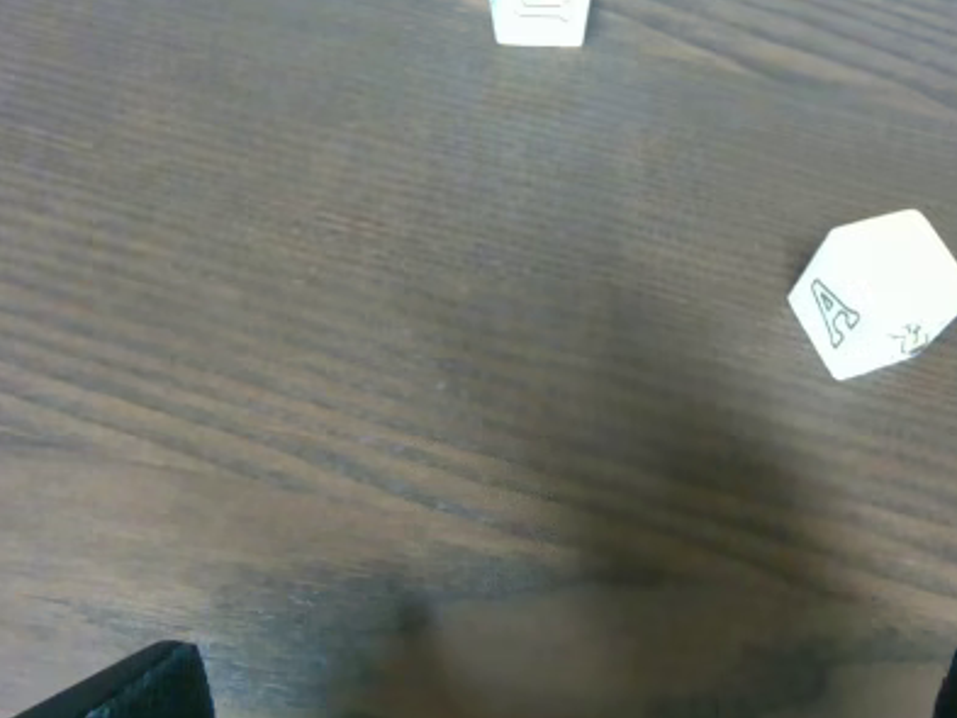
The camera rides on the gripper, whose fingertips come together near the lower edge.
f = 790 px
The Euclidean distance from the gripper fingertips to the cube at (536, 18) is 22.7 centimeters.
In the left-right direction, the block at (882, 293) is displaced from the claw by 7.9 centimeters right.
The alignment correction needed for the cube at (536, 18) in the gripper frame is 0.9 centimeters left and 7.3 centimeters up.
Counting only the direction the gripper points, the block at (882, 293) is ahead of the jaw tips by 11.7 centimeters.
